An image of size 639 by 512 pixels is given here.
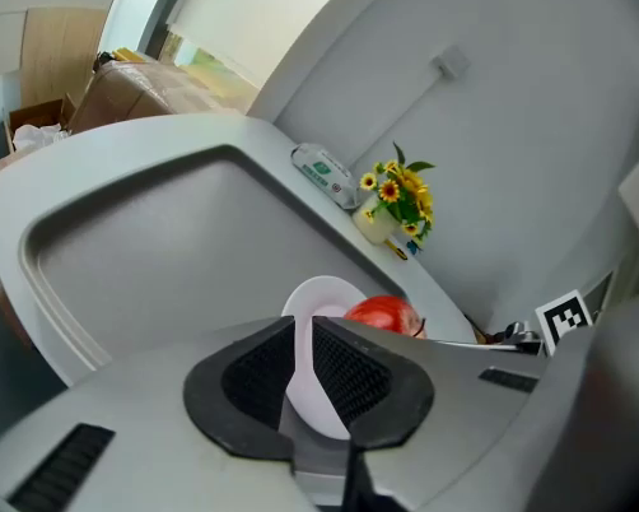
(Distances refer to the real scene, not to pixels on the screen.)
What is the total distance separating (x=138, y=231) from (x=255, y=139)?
0.316 meters

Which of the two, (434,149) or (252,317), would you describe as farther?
(434,149)

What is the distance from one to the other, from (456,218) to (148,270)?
32.29 inches

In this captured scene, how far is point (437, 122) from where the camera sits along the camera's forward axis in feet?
1.445

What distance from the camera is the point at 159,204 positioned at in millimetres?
128

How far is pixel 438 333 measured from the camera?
43.9cm

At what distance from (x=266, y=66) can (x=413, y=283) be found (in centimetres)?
95.9

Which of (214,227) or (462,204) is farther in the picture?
(462,204)

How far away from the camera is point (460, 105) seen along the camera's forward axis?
15.40 inches

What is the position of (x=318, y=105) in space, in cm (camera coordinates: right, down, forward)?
(0.8, -42.8, 44.8)

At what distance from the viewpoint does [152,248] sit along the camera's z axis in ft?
0.368

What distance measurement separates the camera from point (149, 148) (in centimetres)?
14.9

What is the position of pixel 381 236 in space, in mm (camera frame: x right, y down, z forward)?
(137, -42, 418)

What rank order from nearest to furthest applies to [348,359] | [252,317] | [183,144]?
[348,359] → [252,317] → [183,144]

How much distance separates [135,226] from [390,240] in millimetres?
556

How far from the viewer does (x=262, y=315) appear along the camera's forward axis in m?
0.158

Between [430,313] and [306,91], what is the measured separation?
691mm

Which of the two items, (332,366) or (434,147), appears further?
(434,147)

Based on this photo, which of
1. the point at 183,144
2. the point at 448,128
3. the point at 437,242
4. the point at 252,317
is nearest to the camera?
the point at 252,317

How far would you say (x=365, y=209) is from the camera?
0.387 meters

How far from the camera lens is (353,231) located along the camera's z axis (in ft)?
1.311

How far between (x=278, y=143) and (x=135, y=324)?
443 mm

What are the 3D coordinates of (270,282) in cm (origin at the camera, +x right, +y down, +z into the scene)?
(-4.6, 2.6, 18.0)
